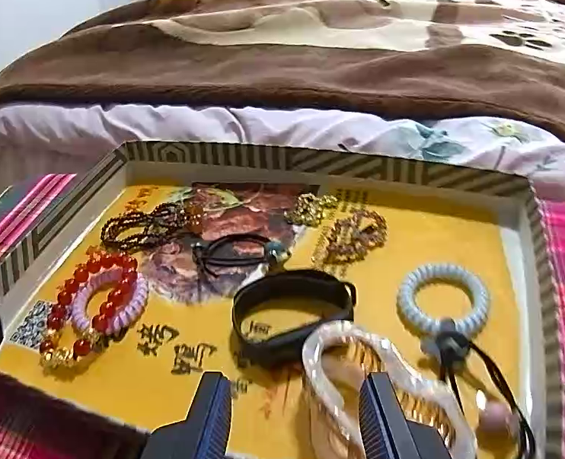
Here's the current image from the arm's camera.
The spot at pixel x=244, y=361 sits 23.6 cm from the camera.
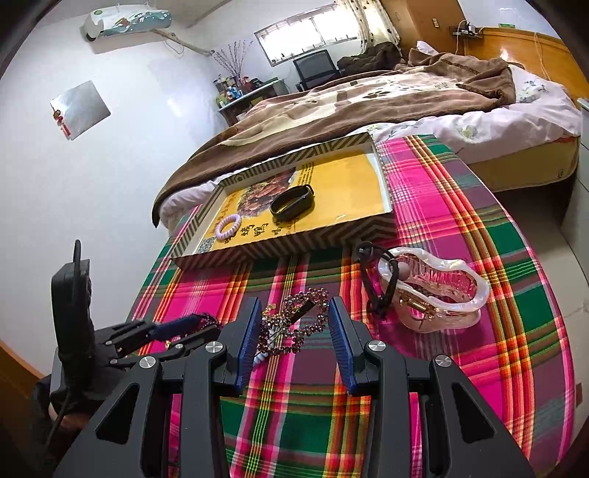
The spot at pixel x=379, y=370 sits 6.4 cm from the camera.
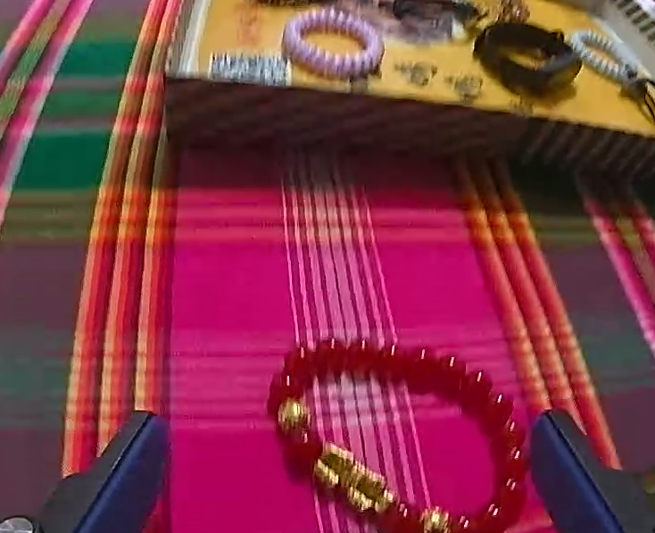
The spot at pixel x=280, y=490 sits 14.0 cm from the camera.
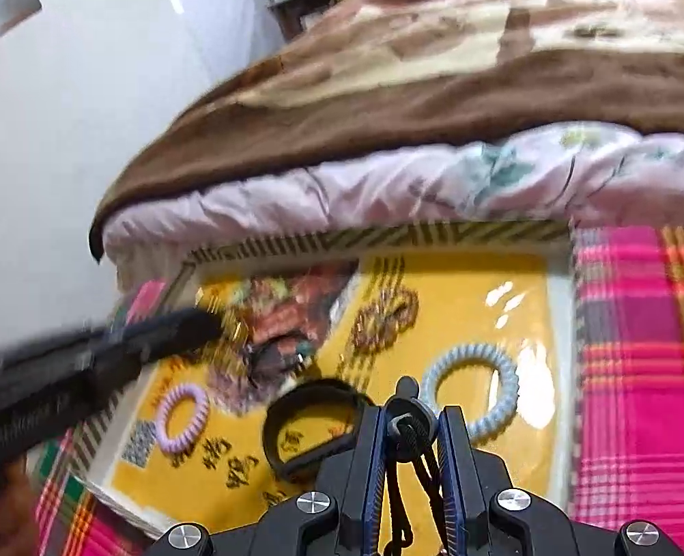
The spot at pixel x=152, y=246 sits 70.8 cm from the camera.
